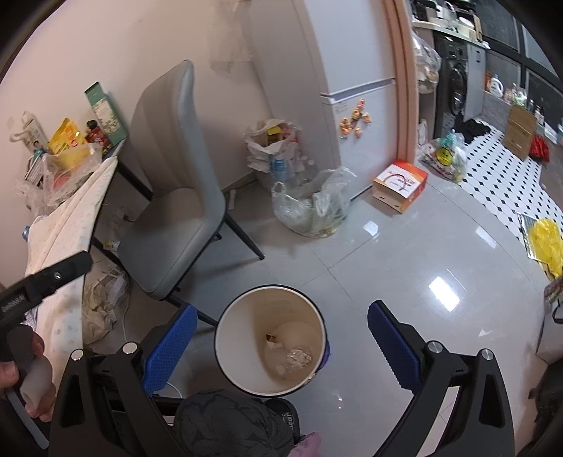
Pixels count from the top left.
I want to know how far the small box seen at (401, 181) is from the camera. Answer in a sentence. In camera coordinates, the small box seen at (401, 181) has a depth of 92.8 centimetres.
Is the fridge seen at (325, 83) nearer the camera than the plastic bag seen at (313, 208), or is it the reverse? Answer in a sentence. Comparing the fridge seen at (325, 83) and the plastic bag seen at (313, 208), the smaller distance from the camera belongs to the fridge.
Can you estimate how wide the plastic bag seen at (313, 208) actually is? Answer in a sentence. The physical width of the plastic bag seen at (313, 208) comes out to 33.9 centimetres.
